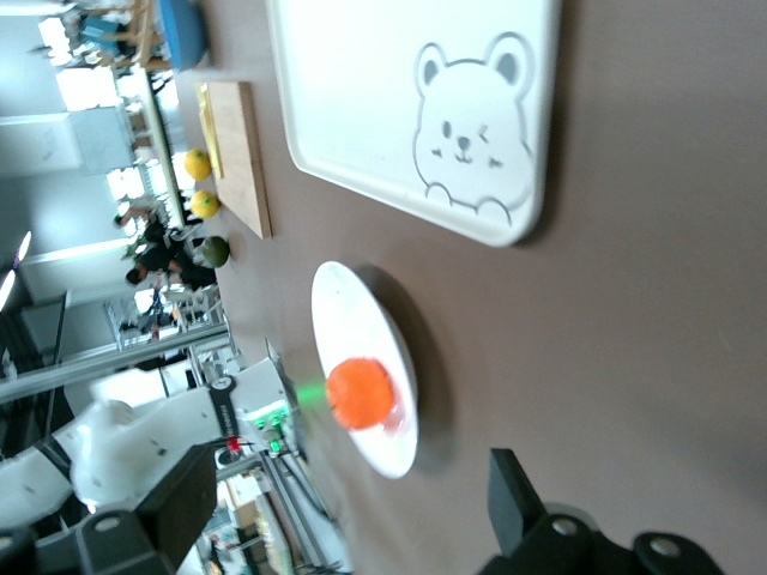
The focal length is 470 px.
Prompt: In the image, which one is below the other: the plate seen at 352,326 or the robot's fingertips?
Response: the robot's fingertips

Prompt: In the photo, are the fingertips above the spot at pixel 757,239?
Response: no

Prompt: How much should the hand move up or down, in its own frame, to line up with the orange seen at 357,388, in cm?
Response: down: 6.6 centimeters

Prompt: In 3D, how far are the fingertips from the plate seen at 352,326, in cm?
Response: 34.8 centimeters

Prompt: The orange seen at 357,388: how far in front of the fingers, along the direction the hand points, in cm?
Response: 27.2 centimeters

